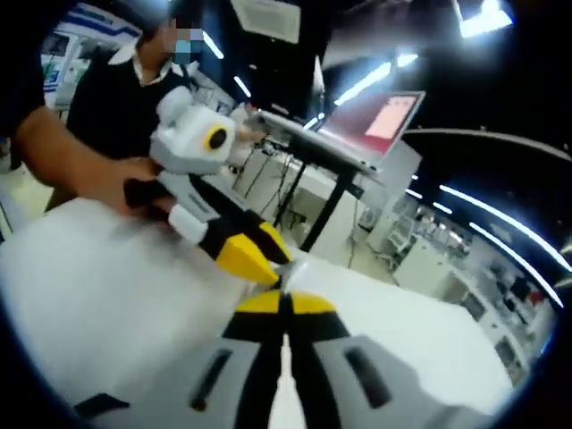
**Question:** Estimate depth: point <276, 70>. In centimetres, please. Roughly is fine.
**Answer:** 345 cm, roughly.

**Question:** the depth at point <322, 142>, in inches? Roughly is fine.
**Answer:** The camera is 11 in from point <322, 142>.

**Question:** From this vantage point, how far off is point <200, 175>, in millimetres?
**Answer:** Approximately 183 mm.

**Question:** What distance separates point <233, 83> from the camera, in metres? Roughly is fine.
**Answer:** I'd estimate 4.44 m.

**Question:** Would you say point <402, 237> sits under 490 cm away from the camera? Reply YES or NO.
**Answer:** YES

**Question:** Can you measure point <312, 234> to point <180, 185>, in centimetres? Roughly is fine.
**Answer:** About 51 cm, straight-line.

